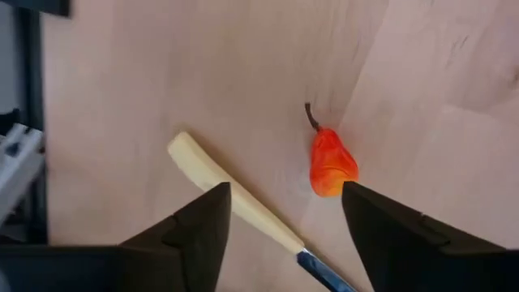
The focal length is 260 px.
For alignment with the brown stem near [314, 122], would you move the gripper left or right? Right.
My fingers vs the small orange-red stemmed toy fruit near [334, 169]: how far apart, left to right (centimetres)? Right by 2.8 cm.
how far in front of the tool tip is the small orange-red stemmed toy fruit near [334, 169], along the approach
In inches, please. Around 1.1 in.
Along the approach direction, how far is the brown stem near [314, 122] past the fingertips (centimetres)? Around 5.2 cm.
